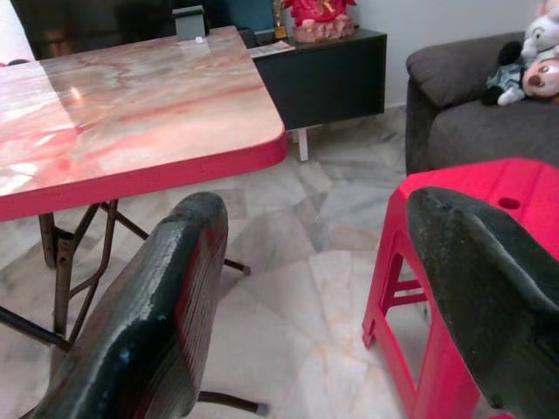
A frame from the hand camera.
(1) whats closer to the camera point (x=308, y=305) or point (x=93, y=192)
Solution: Going with point (x=93, y=192).
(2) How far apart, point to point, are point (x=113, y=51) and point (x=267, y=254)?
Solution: 80.6cm or so.
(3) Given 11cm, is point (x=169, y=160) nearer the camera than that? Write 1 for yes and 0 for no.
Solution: 0
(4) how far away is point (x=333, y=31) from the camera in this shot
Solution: Roughly 157.9cm.
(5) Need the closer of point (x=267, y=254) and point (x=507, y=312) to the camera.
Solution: Point (x=507, y=312) is in front.
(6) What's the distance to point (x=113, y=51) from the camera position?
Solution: 86.3cm, roughly.
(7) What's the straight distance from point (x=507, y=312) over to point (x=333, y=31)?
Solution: It's about 172.6cm.
